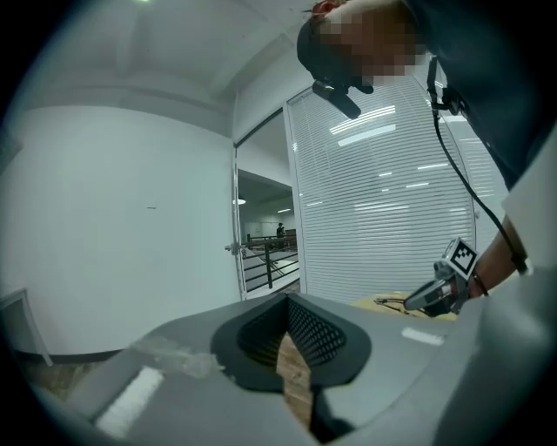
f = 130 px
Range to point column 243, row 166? 1.97 m
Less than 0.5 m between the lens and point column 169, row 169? No
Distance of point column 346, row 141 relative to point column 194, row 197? 1.50 m
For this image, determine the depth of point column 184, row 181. 1.19 m
